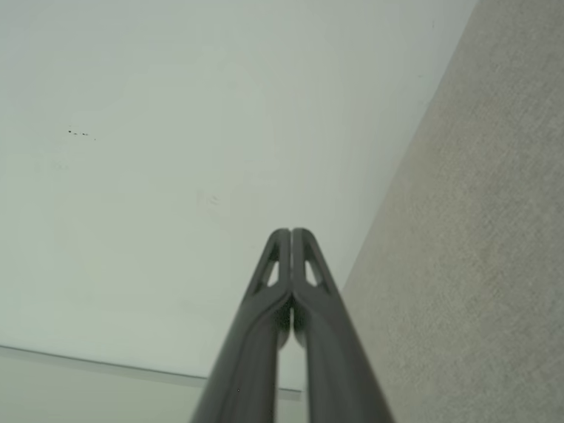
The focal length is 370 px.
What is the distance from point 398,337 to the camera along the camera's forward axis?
12.68 inches

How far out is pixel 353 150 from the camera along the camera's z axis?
2.039 feet

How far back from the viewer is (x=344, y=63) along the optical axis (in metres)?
0.543

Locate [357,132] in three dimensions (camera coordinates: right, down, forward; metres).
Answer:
(0.125, -0.132, 0.602)

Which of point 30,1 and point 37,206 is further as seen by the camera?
point 37,206

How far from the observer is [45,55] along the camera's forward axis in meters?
0.574

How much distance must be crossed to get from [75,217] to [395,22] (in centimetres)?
70.2

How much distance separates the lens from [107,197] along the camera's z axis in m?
0.727

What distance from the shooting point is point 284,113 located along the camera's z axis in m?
0.595

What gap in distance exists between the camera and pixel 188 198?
71.0cm

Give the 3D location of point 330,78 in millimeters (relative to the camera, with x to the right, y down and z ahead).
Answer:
(75, -204, 558)

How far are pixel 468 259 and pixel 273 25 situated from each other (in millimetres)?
433

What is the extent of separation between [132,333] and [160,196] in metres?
0.468

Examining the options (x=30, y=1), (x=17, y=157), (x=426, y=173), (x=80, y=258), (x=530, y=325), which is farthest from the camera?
(x=80, y=258)

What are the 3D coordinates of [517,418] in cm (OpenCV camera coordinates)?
(12.2, 10.7, 17.8)

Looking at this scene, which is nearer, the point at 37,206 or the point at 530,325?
the point at 530,325

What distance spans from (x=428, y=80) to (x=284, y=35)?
0.226 metres

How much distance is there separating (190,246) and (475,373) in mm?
653

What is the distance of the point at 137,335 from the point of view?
0.977 meters

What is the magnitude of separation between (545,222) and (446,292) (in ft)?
0.311

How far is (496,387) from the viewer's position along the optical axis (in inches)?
7.73

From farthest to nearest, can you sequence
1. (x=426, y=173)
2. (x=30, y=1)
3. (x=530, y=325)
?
(x=30, y=1) → (x=426, y=173) → (x=530, y=325)

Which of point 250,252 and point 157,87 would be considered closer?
point 157,87
